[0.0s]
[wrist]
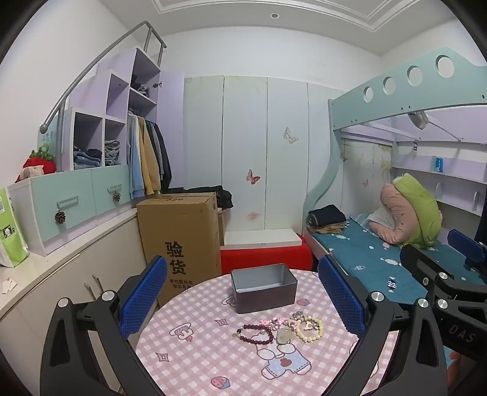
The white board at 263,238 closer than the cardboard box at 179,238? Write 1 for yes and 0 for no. 0
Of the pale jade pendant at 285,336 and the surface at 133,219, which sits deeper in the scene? the surface at 133,219
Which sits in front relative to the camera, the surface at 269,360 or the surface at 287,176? the surface at 269,360
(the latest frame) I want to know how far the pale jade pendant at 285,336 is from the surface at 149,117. around 1.8 meters
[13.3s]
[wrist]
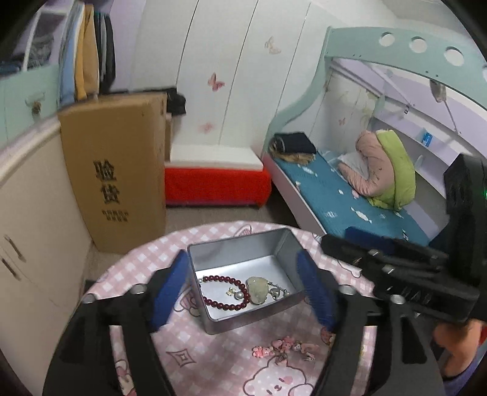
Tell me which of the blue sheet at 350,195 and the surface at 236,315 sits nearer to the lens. the surface at 236,315
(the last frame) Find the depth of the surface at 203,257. around 0.2 meters
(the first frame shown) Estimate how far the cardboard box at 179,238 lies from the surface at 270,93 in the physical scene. around 1.5 meters
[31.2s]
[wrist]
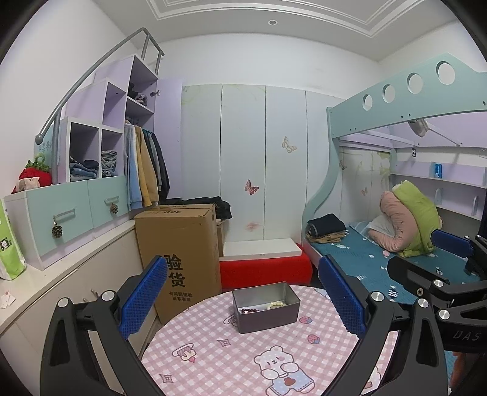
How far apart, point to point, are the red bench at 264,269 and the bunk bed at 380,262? around 0.9 meters
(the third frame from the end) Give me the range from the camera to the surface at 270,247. around 1.5 meters
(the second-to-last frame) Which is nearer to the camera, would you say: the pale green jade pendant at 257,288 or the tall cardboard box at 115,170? the pale green jade pendant
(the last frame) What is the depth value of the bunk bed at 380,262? around 1.1 meters
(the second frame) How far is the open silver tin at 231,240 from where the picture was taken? around 0.2 meters
